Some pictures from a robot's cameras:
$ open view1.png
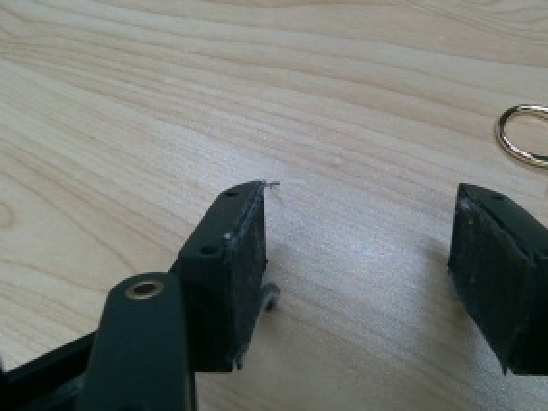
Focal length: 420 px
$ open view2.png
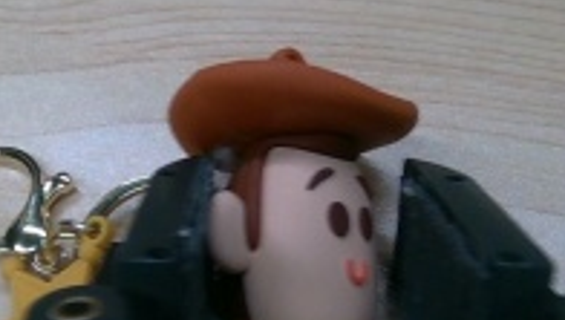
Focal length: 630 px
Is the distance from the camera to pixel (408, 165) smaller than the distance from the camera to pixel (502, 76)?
yes
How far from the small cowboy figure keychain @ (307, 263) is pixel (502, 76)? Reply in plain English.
It comes to 7.3 cm.
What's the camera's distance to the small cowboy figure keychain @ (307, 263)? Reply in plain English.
8.1 cm from the camera.
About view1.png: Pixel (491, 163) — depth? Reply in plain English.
Looks like 11.8 cm.
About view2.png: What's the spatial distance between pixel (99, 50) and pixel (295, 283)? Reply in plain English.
It's about 8.2 cm.
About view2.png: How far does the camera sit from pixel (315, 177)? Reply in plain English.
Estimated at 8.7 cm.
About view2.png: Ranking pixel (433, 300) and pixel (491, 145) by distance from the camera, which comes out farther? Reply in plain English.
Pixel (491, 145) is deeper.
